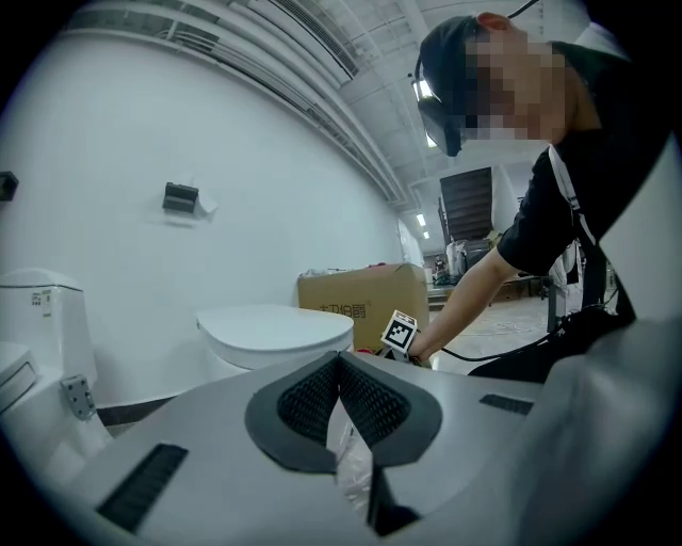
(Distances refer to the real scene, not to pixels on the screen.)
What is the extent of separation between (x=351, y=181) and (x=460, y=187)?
2.771m

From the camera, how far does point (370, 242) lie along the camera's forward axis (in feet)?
7.872

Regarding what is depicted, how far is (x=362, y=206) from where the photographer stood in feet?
7.762

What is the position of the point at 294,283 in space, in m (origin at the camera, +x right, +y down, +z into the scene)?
(-0.317, 0.074, 1.169)

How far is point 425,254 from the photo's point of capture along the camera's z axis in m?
5.472

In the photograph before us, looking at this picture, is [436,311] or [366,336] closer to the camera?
[366,336]

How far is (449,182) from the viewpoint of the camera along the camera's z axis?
290.0 cm

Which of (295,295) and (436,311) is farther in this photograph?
(436,311)

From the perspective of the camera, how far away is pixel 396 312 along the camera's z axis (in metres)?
0.399

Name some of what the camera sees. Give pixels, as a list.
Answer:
- toilet (271, 332)

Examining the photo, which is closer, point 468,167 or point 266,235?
point 266,235

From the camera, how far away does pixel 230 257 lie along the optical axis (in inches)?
31.98

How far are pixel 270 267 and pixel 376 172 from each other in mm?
2620

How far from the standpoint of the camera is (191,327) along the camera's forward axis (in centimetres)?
60.1

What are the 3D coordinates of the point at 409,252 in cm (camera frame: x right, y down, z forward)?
(226.0, -65.6, 477.1)

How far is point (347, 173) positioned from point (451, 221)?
128.13 inches

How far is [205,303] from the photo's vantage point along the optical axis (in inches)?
26.62

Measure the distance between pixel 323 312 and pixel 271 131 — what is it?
5.151 ft
